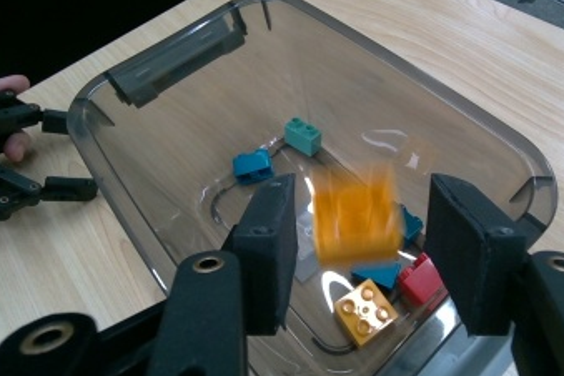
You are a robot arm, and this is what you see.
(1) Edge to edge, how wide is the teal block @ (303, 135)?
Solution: 3.4 centimeters
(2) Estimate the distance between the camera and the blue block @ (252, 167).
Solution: 30.8 centimeters
